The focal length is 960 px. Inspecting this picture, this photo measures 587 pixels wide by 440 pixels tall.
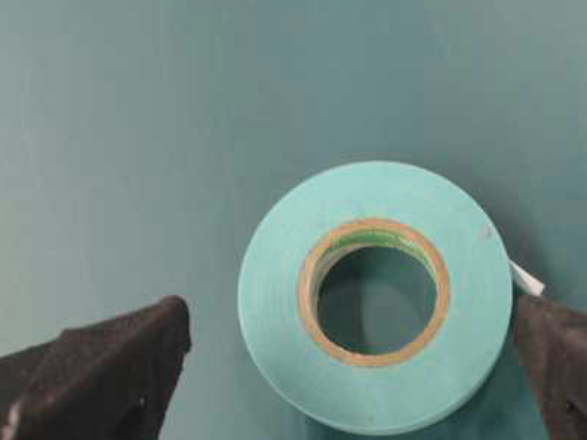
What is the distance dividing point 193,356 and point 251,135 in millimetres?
50

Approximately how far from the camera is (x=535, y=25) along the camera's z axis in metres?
0.208

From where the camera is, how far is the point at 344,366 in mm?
181

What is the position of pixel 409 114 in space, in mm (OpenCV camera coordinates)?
(25, -22, 207)

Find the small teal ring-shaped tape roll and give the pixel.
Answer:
(375, 297)

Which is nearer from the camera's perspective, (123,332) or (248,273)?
(123,332)

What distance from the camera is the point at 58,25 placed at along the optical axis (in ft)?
0.748

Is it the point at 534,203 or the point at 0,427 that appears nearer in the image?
the point at 0,427

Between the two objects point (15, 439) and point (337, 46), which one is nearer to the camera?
point (15, 439)

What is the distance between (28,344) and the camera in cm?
20.5

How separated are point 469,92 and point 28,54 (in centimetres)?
10.1

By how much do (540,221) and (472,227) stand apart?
0.061 ft

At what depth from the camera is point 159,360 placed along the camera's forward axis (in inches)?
5.49

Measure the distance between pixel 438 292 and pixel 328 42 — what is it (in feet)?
0.213

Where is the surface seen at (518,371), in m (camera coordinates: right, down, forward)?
(0.044, 0.030, 0.186)

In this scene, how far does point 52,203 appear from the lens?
21.4cm

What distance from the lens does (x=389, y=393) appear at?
178mm

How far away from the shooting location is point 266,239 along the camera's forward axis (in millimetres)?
192
